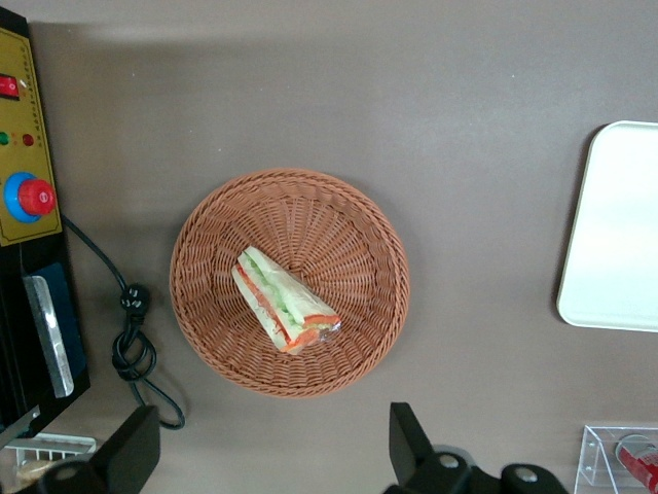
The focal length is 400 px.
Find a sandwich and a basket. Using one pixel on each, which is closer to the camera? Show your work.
Sandwich: pixel (283, 301), depth: about 44.6 cm
Basket: pixel (350, 227), depth: about 51.3 cm
Depths: 44.6 < 51.3
Answer: sandwich
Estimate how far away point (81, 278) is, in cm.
55.2
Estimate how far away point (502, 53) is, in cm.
47.4
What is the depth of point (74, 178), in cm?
52.2
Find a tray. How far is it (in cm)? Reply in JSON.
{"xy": [617, 227], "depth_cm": 51.2}
